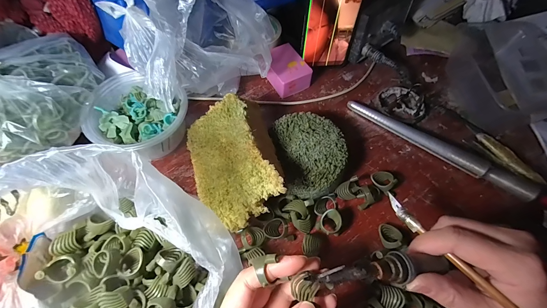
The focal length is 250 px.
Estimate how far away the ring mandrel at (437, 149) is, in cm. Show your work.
Edges: (346, 105), (538, 195)
True size: about 28.4 cm
Size in pixels = sqrt((538 - 346)^2 + (195 - 105)^2) = 212 px
Distance from the camera = focal length * true size / size in pixels = 250 * 28.4 / 212 = 33.5 cm
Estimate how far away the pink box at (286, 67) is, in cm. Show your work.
Edges: (273, 48), (304, 90)
True size: about 8.0 cm
Size in pixels = sqrt((304 - 273)^2 + (90 - 48)^2) = 52 px
Distance from the camera = focal length * true size / size in pixels = 250 * 8.0 / 52 = 38.5 cm
